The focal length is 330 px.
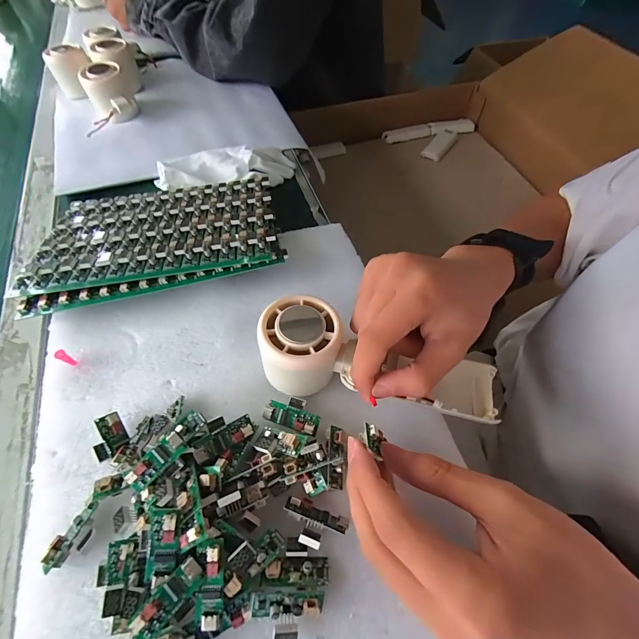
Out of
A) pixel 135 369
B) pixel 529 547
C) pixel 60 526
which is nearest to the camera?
pixel 529 547

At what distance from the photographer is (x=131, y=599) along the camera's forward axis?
170 mm

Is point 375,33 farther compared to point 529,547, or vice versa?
point 375,33

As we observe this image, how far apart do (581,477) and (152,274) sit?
36.1 cm

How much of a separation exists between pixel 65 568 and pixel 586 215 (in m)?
0.430

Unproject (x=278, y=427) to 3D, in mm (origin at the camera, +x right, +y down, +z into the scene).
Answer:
(-28, 74, 230)

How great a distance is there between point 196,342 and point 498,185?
0.675 metres

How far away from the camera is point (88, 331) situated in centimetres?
27.6

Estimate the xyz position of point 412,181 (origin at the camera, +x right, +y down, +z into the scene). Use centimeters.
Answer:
(19.8, -29.4, 71.1)

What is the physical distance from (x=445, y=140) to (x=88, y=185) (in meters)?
0.686

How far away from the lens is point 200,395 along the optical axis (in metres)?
0.247

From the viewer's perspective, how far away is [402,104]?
2.364 feet

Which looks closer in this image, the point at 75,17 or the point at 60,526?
the point at 60,526

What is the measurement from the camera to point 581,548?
15.0cm

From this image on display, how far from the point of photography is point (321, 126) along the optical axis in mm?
716

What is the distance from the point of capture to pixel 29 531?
20.4cm

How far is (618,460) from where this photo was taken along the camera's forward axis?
209 millimetres

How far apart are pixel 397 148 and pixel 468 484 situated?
2.463 feet

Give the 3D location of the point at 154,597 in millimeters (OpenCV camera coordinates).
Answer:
(-83, 139, 167)

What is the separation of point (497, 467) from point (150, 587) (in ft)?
0.981

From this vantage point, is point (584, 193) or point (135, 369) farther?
point (584, 193)

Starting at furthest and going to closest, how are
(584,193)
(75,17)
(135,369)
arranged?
(75,17) → (584,193) → (135,369)

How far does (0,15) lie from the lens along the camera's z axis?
775mm
